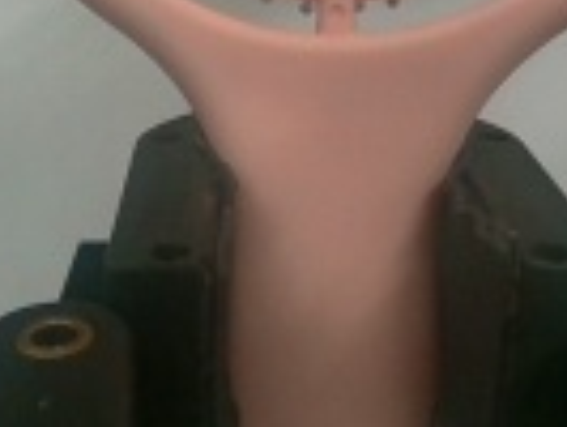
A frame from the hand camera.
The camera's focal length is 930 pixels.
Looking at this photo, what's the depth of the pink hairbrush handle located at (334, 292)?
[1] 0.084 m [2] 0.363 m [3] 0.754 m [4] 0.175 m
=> [1] 0.084 m
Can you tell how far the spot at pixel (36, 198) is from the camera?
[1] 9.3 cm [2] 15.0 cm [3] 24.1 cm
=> [3] 24.1 cm
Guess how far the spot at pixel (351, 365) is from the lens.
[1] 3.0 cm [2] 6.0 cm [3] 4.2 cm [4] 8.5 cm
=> [4] 8.5 cm
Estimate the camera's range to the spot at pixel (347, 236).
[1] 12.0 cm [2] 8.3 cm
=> [2] 8.3 cm
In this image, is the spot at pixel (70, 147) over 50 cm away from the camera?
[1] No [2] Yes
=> [1] No
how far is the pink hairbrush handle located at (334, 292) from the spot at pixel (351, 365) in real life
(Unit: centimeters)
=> 0.7 cm
